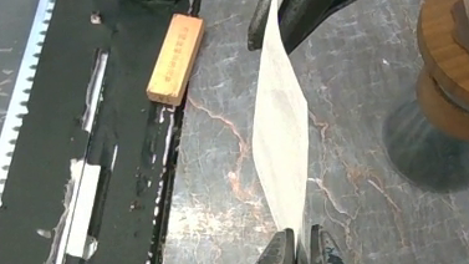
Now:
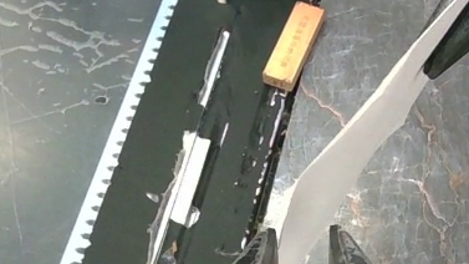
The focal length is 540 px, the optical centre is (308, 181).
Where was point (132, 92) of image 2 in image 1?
[9, 126]
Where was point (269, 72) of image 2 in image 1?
[153, 89]
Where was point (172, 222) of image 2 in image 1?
[68, 256]
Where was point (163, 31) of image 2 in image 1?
[36, 59]
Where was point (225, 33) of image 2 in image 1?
[103, 53]
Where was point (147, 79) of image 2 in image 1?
[24, 110]
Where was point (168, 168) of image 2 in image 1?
[58, 201]
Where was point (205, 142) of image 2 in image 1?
[95, 168]
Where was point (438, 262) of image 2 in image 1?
[346, 255]
